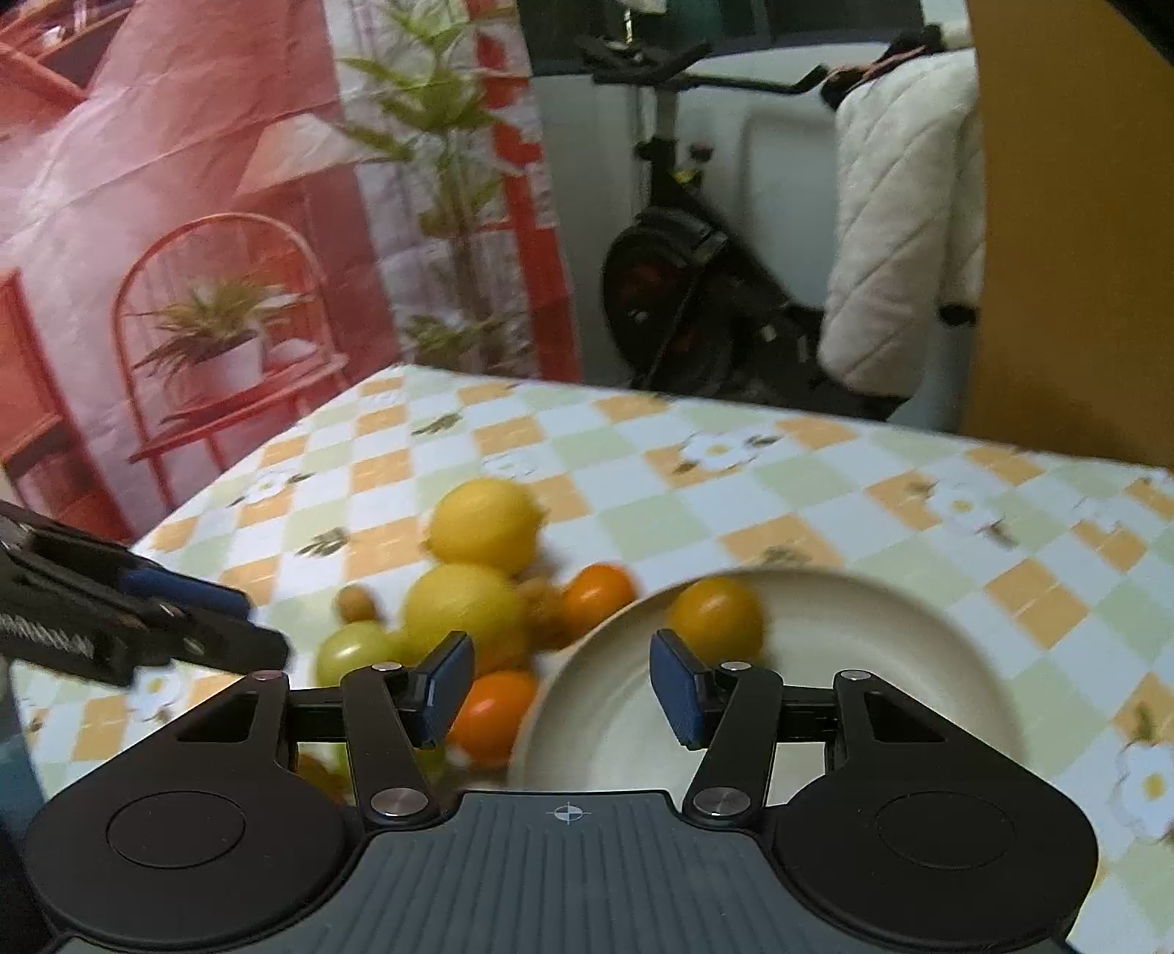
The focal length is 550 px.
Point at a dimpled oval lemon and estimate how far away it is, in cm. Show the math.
Position in the image: (486, 521)
Opposite edges: (434, 512), (538, 533)
Apparent size = sqrt((538 - 434)^2 + (533 - 512)^2) = 106 px
True size: about 5.7 cm
Distance from the camera = focal length * true size / apparent size = 550 * 5.7 / 106 = 29.6 cm
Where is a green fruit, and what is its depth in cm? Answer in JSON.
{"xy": [360, 643], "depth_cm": 22.7}
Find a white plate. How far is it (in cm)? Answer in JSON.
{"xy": [596, 730], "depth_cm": 21.3}
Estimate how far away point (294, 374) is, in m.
0.906
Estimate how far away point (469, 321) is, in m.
1.045
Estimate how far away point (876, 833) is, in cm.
4.5
